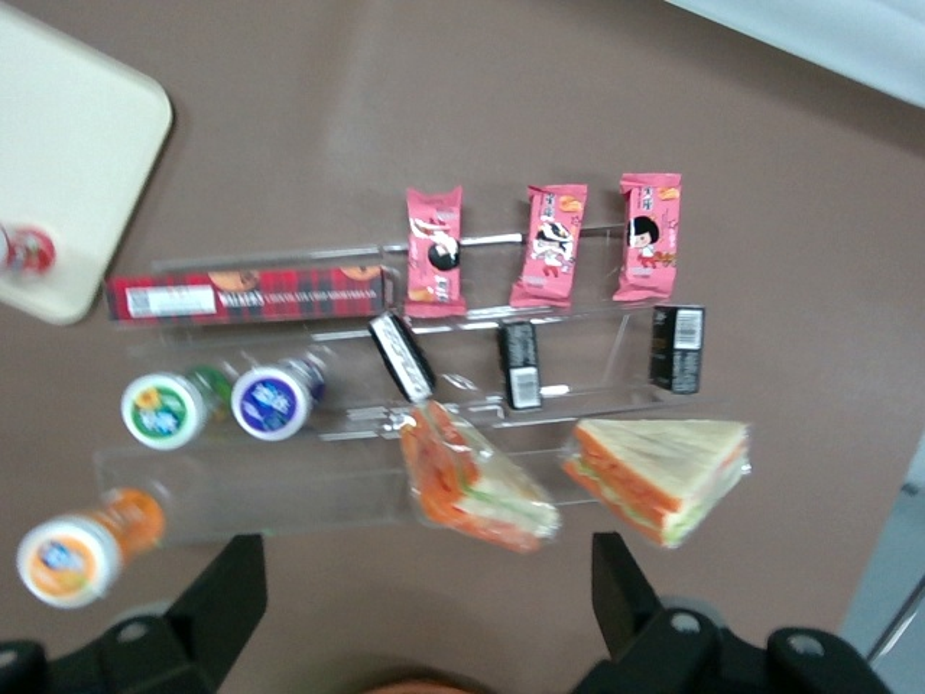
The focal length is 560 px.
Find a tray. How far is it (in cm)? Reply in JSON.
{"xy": [72, 161], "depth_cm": 56.6}
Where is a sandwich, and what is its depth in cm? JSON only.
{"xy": [662, 469], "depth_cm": 37.4}
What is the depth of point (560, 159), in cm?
58.8
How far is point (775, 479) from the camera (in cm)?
62.4
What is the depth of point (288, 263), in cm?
58.1
